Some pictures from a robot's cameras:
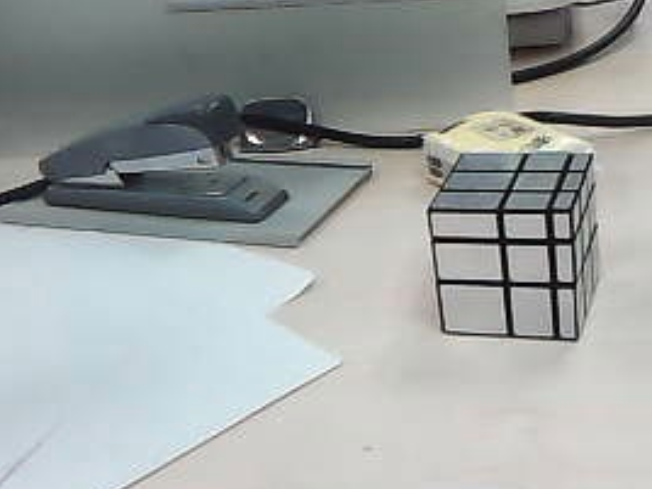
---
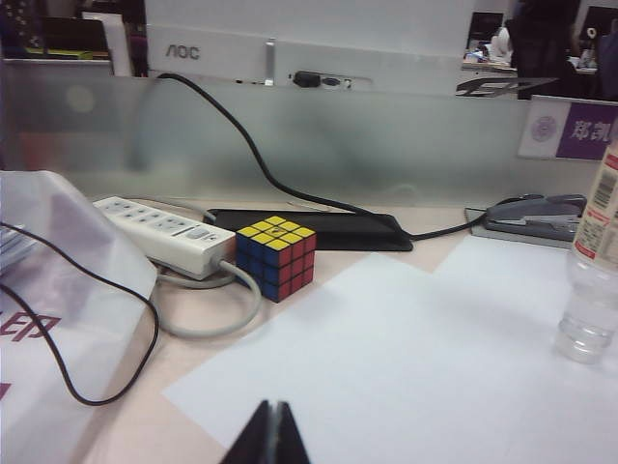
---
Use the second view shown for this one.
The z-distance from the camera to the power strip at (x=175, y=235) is 43.8 cm.
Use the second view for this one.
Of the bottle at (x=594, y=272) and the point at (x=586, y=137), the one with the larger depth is the point at (x=586, y=137).
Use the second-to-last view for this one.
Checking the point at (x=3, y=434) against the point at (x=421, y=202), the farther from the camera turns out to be the point at (x=421, y=202).
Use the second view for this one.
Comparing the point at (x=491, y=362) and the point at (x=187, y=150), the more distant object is the point at (x=187, y=150).
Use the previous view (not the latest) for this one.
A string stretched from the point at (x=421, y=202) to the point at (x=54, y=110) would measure 25.9 cm.
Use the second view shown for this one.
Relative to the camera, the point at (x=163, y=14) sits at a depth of 74.1 cm.
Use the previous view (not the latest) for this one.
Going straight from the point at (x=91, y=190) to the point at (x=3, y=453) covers 21.4 cm.
